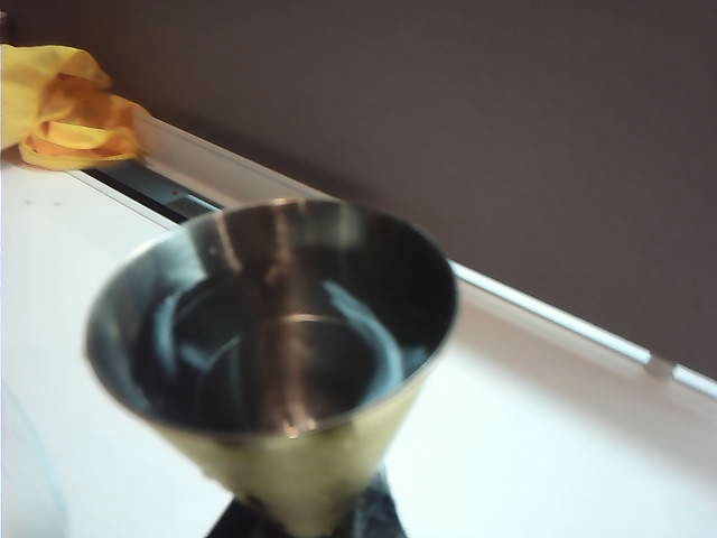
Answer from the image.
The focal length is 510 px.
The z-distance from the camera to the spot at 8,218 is 52.7 cm.
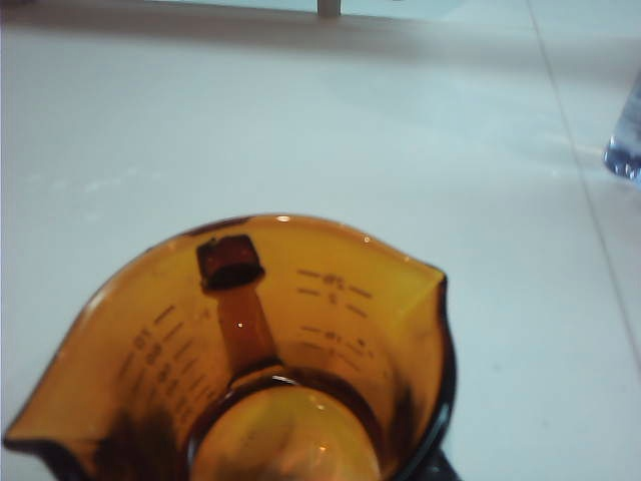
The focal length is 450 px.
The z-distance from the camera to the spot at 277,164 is 25.8 cm.
